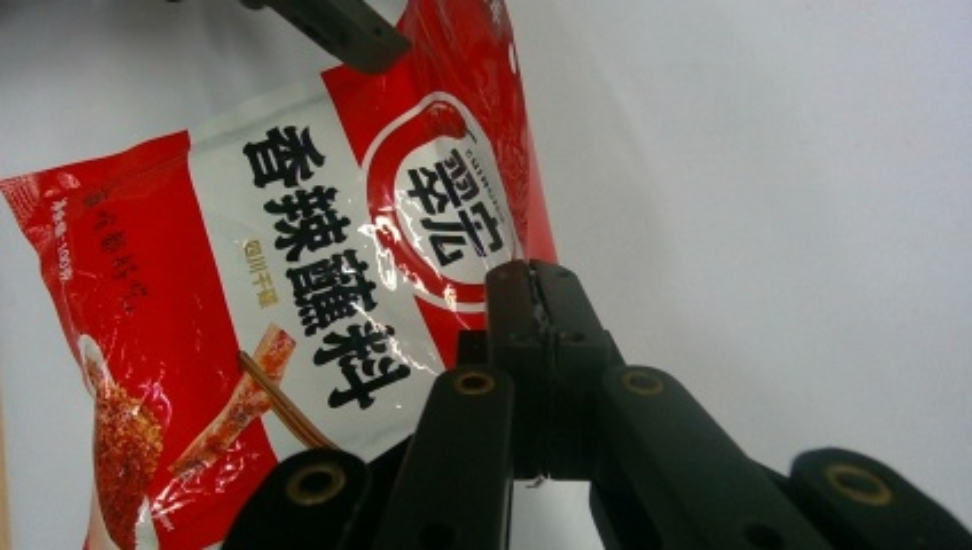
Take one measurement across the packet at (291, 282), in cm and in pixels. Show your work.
Physical span ≈ 16.4 cm
Edge pixels: (83, 374), (538, 174)
Span in pixels = √((538 - 83)² + (374 - 174)²) = 497 px
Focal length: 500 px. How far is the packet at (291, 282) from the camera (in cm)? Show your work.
Distance from the camera = focal length · physical span / span in pixels = 500 · 16.4 / 497 = 16.5 cm
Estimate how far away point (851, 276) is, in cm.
16.7
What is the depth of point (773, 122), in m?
0.186
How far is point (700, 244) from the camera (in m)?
0.174
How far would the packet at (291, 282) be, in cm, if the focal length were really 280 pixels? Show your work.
Distance from the camera = focal length · physical span / span in pixels = 280 · 16.4 / 497 = 9.2 cm
